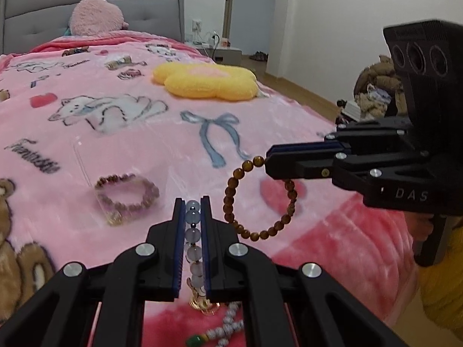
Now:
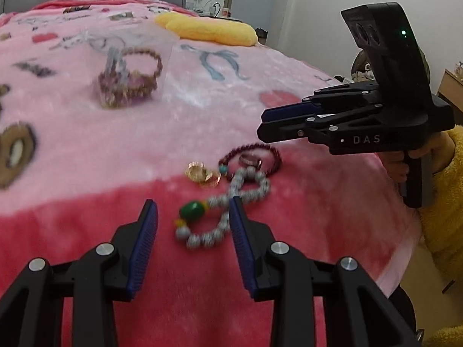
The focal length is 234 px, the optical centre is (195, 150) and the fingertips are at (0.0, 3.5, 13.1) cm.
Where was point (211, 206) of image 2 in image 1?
[210, 338]
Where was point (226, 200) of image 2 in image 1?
[222, 331]
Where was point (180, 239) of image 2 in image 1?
out of view
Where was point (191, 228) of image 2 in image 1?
out of view
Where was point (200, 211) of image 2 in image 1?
[201, 343]
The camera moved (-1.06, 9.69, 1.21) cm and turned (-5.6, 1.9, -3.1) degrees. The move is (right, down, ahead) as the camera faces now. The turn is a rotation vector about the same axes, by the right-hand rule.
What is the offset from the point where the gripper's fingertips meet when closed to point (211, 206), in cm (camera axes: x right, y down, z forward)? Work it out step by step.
Match in image 1: (210, 338)
Lens distortion: too large to triangulate
Estimated depth ≈ 13.8 cm
Right of the camera = (x - centre x) × depth / focal length = (211 - 195) × 13.8 / 234 = 0.9 cm
Down from the camera = (y - centre y) × depth / focal length = (206 - 150) × 13.8 / 234 = 3.3 cm
From the fingertips = (right, down, depth) - fingertips = (0.9, 3.3, 13.8) - (0.0, 3.5, 13.1) = (0.9, -0.2, 0.7) cm
Would closing now pinch that exact spot? maybe
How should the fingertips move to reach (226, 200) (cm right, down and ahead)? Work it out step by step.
Match in image 1: (222, 331)
Lens distortion: too large to triangulate
Estimated depth ≈ 14.1 cm
Right of the camera = (x - centre x) × depth / focal length = (226 - 195) × 14.1 / 234 = 1.9 cm
Down from the camera = (y - centre y) × depth / focal length = (200 - 150) × 14.1 / 234 = 3.0 cm
From the fingertips = (right, down, depth) - fingertips = (1.9, 3.0, 14.1) - (0.0, 3.5, 13.1) = (1.9, -0.5, 1.0) cm
Would closing now pinch that exact spot? maybe
